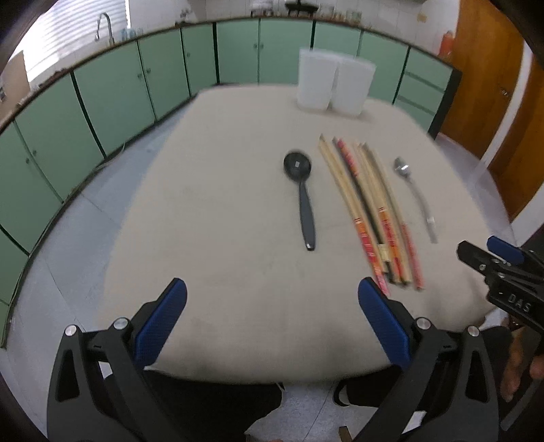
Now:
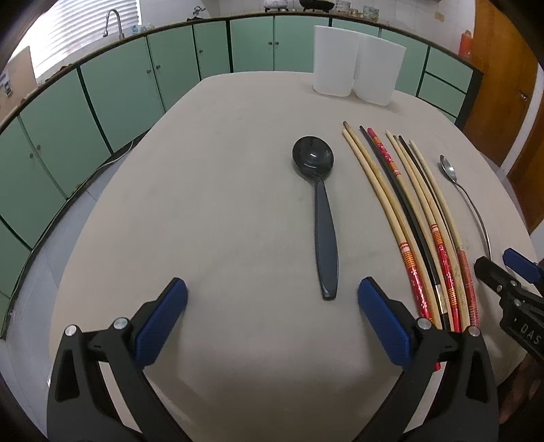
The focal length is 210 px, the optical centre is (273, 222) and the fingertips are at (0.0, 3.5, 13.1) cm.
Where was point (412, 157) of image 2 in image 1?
[371, 160]
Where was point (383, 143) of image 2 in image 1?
[349, 151]
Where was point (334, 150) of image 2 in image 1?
[312, 159]
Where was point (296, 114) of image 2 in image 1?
[283, 130]
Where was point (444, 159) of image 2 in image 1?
[400, 160]
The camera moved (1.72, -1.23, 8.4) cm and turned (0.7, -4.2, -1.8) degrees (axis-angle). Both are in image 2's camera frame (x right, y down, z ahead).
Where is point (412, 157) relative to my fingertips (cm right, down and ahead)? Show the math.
Same point in image 1: (371, 160)
Lens distortion: too large to triangulate
Estimated depth ≈ 18.4 cm
Right of the camera ≈ 15.2 cm
Down from the camera ≈ -7.2 cm
From the fingertips = (right, down, depth) − fingertips = (15.2, -7.2, 18.4) − (0.0, 3.5, 13.1) = (15.2, -10.7, 5.3) cm
Between the fingers? no
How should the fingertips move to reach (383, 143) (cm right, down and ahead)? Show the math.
Same point in image 1: (349, 151)
Lens distortion: too large to triangulate
Estimated depth ≈ 20.1 cm
Right of the camera ≈ 12.4 cm
Down from the camera ≈ -9.0 cm
From the fingertips = (right, down, depth) − fingertips = (12.4, -9.0, 20.1) − (0.0, 3.5, 13.1) = (12.4, -12.5, 7.0) cm
Between the fingers? no
